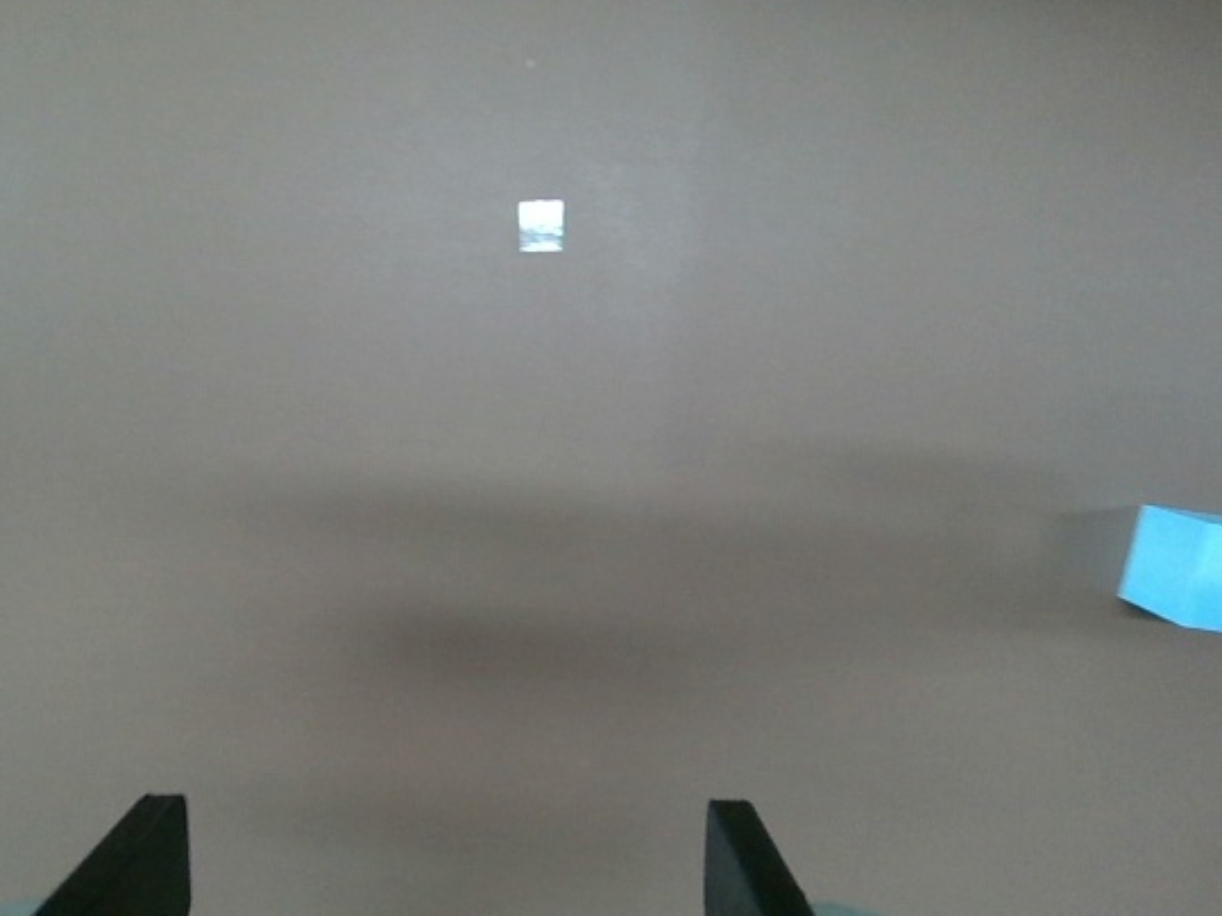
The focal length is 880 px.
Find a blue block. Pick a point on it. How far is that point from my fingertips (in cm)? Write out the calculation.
Where the fingertips would meet: pixel (450, 815), depth ≈ 16.4 cm
Blue block: pixel (1177, 565), depth ≈ 52.1 cm
Ahead = object depth - fingertip depth = 52.1 - 16.4 = 35.7 cm
Right of the fingertips ≈ 41.3 cm
Down from the fingertips ≈ -1.3 cm
Distance = √(ahead² + right² + down²) = √(35.7² + 41.3² + (-1.3)²) = 54.6 cm
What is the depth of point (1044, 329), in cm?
52.5
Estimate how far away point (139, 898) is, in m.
0.13
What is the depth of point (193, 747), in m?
0.61
